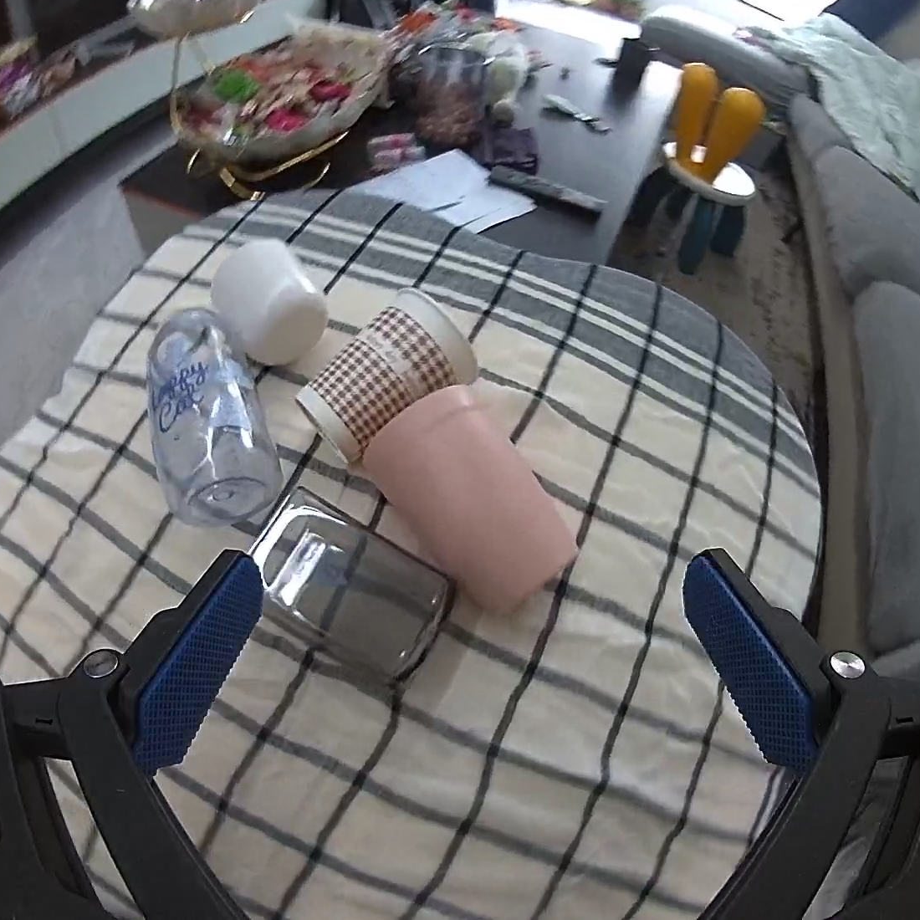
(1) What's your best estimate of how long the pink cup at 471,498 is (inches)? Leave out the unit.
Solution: 4.2
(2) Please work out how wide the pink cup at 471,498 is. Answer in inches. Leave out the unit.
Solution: 2.5
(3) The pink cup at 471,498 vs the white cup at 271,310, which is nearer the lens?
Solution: pink cup
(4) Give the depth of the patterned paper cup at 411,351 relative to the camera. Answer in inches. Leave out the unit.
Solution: 11.2
